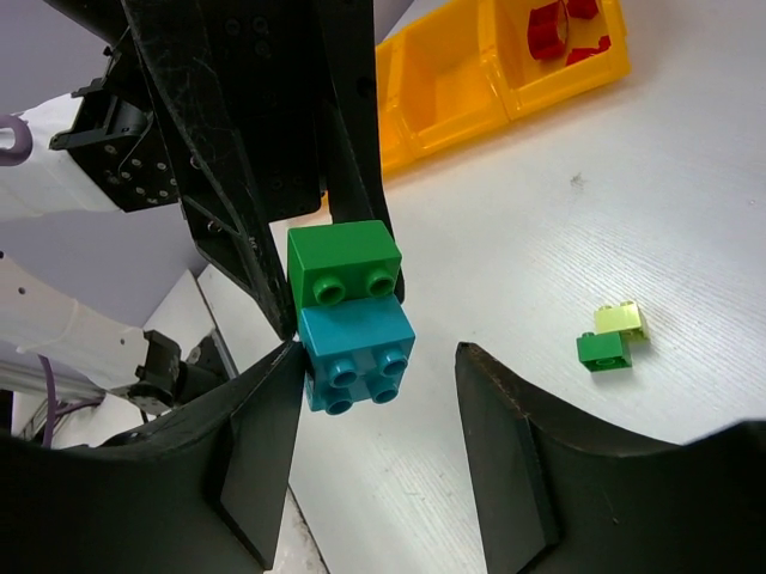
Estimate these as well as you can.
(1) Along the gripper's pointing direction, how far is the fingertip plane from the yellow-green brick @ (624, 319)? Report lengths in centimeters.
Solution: about 12.8 centimeters
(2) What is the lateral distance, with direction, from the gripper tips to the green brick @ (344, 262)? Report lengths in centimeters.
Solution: 1.0 centimeters to the left
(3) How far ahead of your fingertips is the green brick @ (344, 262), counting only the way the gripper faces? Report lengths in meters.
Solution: about 0.014 meters
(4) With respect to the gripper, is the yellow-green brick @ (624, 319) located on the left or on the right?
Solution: right
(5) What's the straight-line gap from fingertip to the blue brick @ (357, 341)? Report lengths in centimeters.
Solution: about 1.5 centimeters
